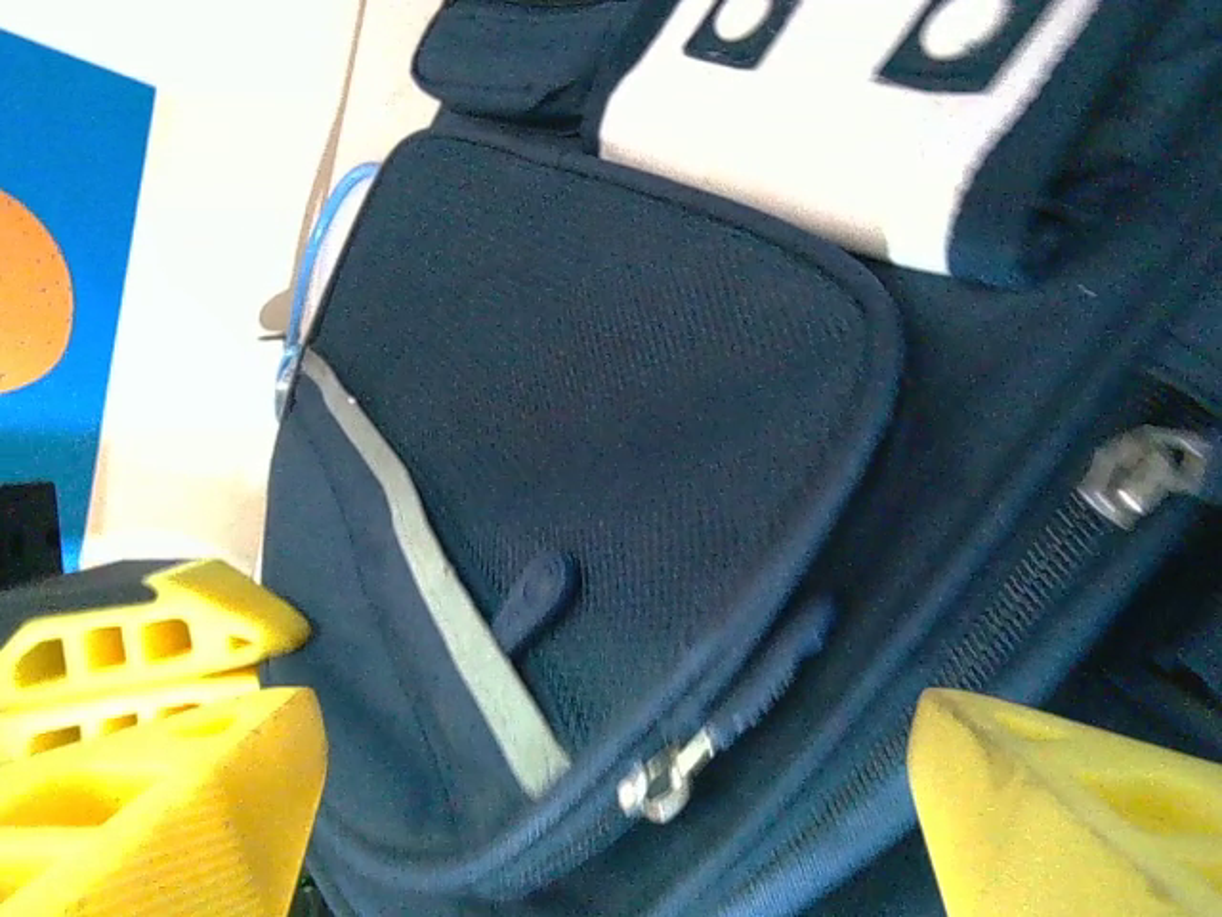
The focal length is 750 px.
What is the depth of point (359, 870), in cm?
15.3
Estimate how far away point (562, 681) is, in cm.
13.6
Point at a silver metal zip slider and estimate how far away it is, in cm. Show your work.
Pixel: (1152, 463)
Endpoints: (1126, 434), (1162, 501)
Apparent size = √((1162 − 1126)² + (501 − 434)²) = 76 px
Real size ≈ 1.1 cm
Distance from the camera = focal length × real size ÷ apparent size = 750 × 1.1 ÷ 76 = 10.9 cm
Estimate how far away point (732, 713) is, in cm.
11.8
